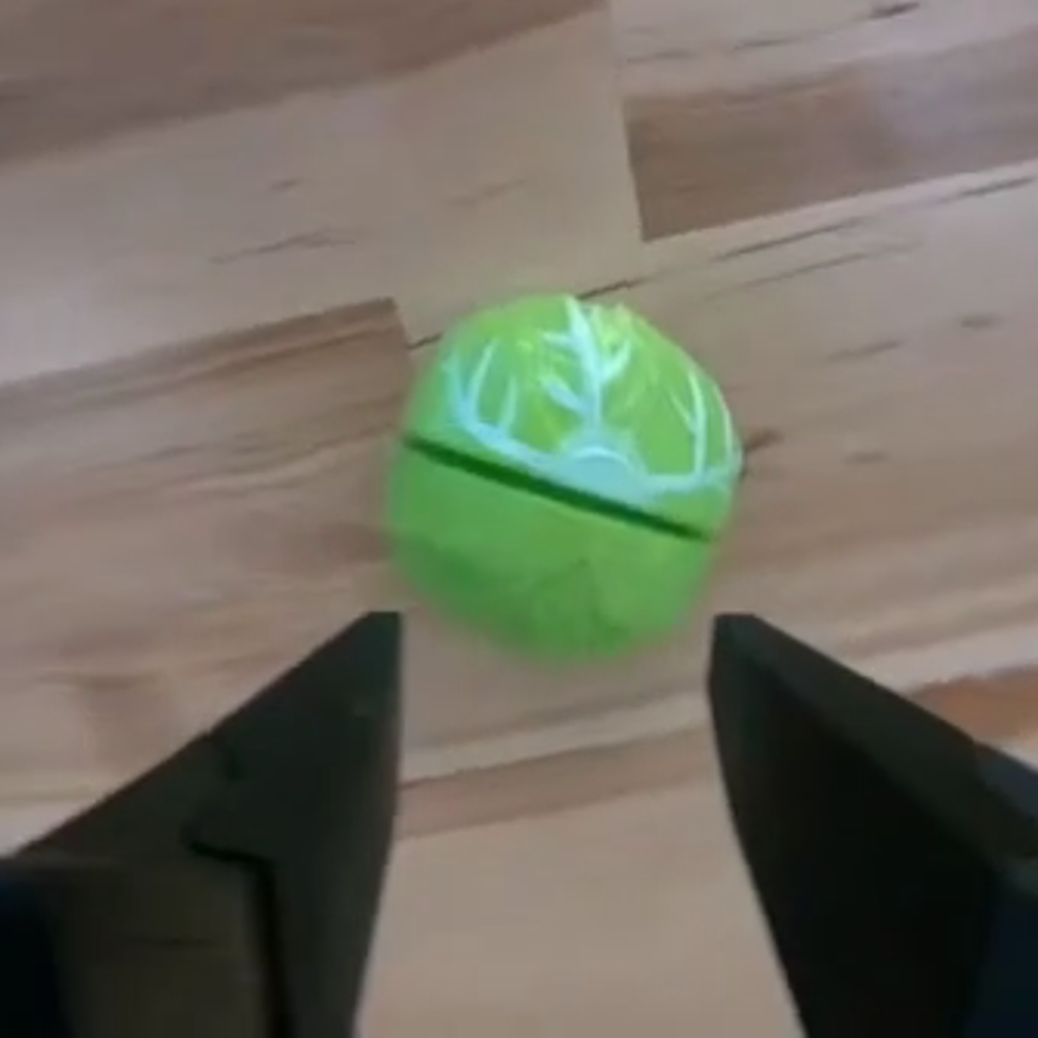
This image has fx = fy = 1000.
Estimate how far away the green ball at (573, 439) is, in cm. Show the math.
Physical span ≈ 4.8 cm
Opposite edges: (514, 646), (612, 305)
Span in the image = √((612 − 514)² + (646 − 305)²) = 355 px
Distance from the camera = focal length × physical span / span in the image = 1000 × 4.8 / 355 = 13.5 cm
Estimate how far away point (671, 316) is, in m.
0.16
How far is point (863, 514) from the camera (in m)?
0.17
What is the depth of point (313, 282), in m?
0.16
